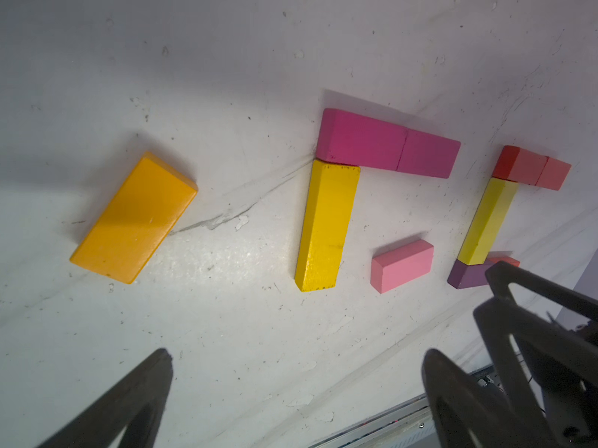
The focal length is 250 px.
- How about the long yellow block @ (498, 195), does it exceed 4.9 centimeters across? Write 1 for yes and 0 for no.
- 0
